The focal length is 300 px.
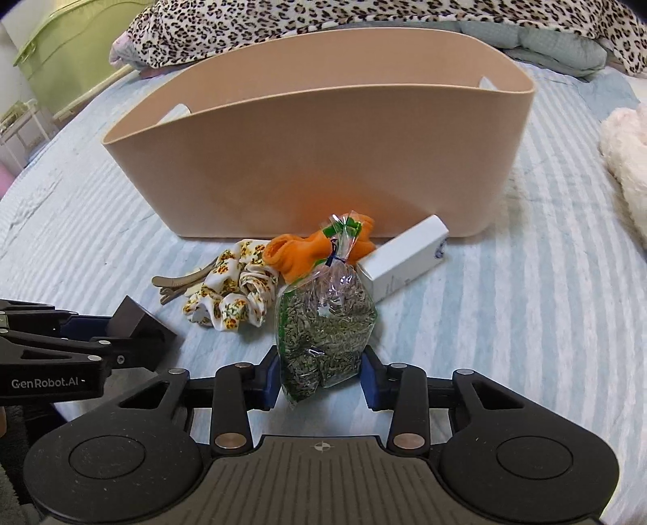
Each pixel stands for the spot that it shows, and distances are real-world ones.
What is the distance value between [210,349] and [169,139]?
0.427 feet

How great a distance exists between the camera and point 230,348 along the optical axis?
18.0 cm

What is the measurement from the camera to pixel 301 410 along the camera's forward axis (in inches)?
6.08

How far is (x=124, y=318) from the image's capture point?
163 mm

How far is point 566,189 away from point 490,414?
263 mm

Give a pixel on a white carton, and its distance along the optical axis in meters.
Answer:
[404, 258], 0.157 meters

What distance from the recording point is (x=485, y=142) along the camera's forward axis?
0.394ft

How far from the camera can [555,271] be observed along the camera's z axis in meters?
0.168

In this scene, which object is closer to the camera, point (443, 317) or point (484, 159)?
point (484, 159)

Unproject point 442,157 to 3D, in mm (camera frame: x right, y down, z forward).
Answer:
(60, -63, 133)

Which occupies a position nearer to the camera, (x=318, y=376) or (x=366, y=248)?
(x=318, y=376)

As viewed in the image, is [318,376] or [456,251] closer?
[318,376]

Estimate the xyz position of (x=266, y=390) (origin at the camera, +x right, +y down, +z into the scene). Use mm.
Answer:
(-18, 34, 91)

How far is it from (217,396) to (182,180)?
147 mm

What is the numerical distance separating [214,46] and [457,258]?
0.798 metres

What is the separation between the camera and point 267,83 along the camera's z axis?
0.272 m

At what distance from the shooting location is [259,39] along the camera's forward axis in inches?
21.00

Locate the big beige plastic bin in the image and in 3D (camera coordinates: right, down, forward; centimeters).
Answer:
(323, 161), at (0.0, -6.2, 14.5)

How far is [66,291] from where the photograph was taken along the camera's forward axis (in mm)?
236
